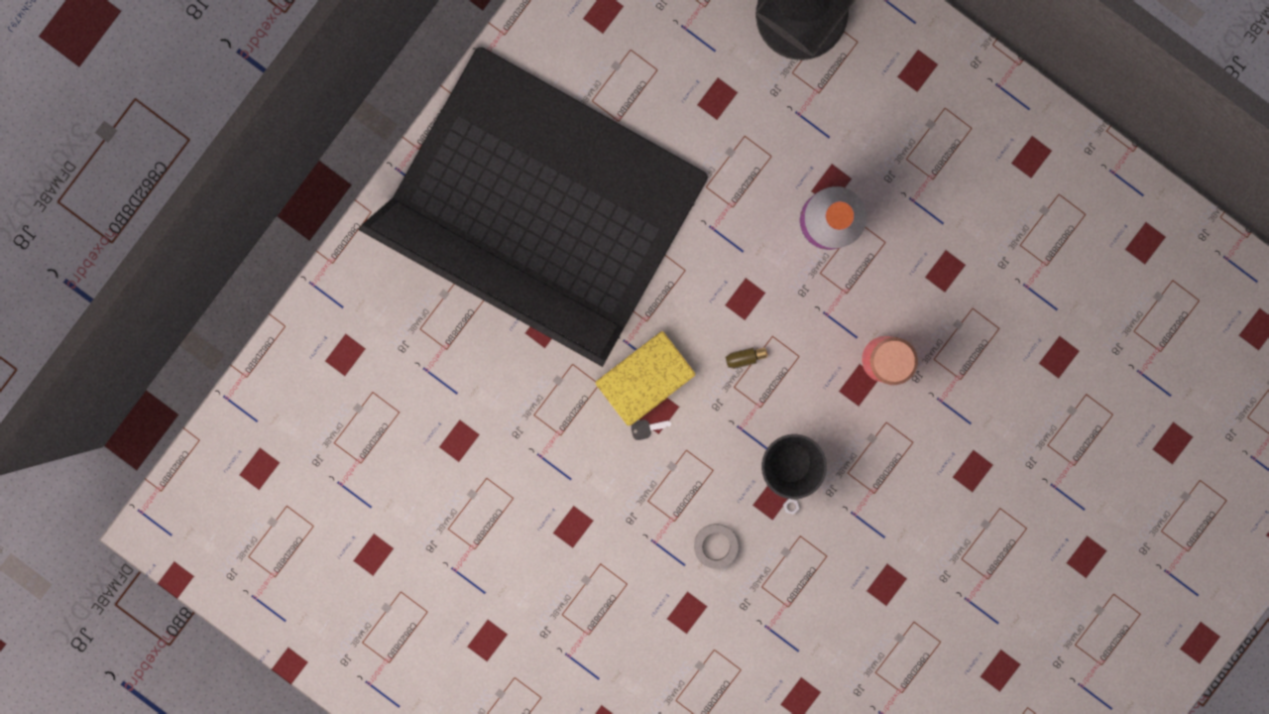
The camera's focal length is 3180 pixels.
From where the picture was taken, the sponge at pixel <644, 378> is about 11.8 ft away.
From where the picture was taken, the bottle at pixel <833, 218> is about 11.3 ft away.
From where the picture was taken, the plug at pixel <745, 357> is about 11.9 ft away.
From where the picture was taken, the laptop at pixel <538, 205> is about 11.9 ft away.
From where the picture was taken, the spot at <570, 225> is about 11.9 ft away.
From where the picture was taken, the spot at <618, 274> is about 11.9 ft away.
